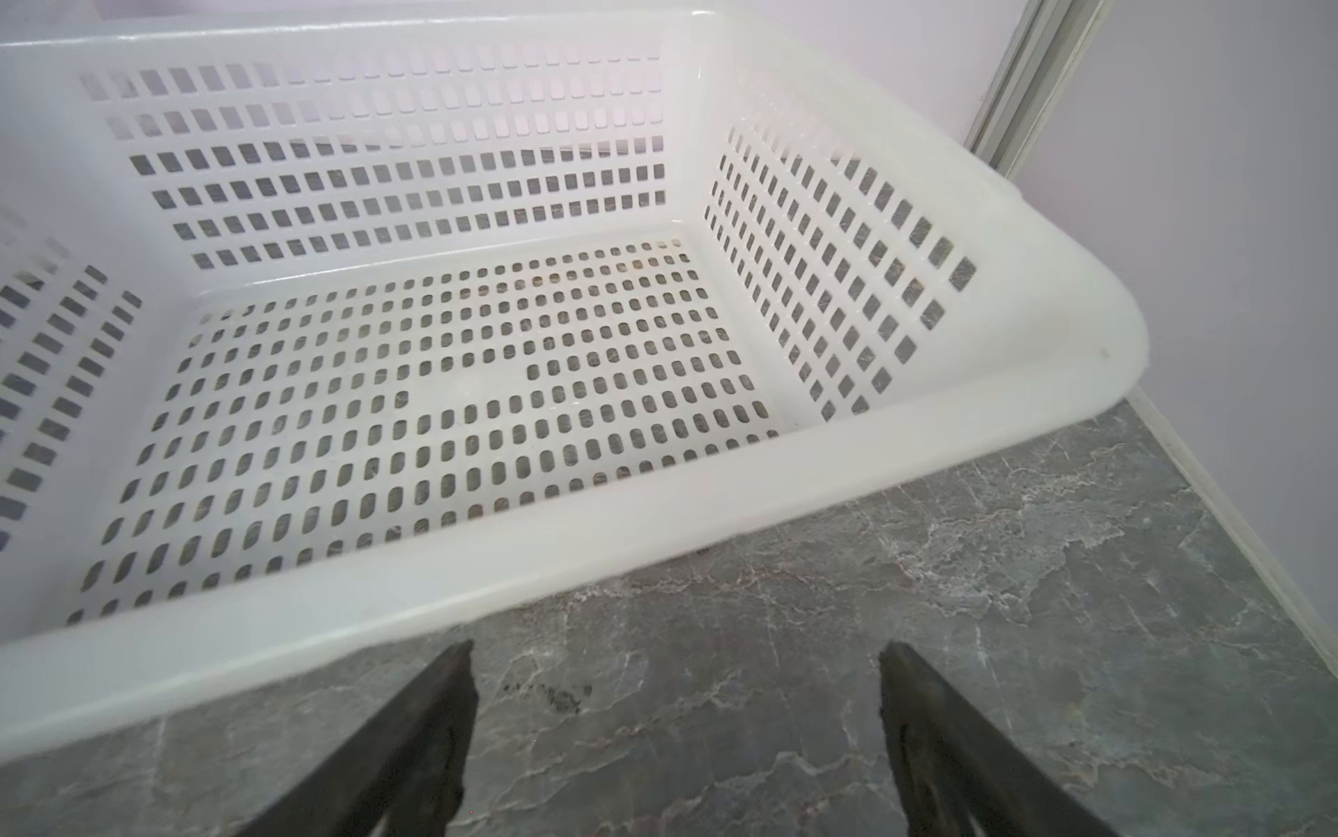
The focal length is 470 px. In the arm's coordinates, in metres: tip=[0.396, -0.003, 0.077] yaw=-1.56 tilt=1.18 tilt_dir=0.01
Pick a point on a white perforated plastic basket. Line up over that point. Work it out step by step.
White perforated plastic basket: at (425, 268)
Going straight down, the gripper lands at: (670, 727)
Offset right in the picture: about -0.138 m
Offset up in the picture: about 0.202 m
Picture right, in the arm's axes = (cos(yaw), sin(yaw)) = (cos(-1.56), sin(-1.56)) = (0.011, -1.000)
Picture up, in the arm's axes = (-sin(yaw), cos(yaw)) = (1.000, 0.011)
Move = offset right * picture right + offset up * picture up = -0.138 * (0.011, -1.000) + 0.202 * (1.000, 0.011) = (0.200, 0.140) m
New position = tip + move = (0.396, -0.003) + (0.200, 0.140) = (0.596, 0.137) m
Length of the move = sqrt(0.200^2 + 0.140^2) = 0.244 m
Already lined up (within 0.02 m)? 0.244 >= 0.02, so no
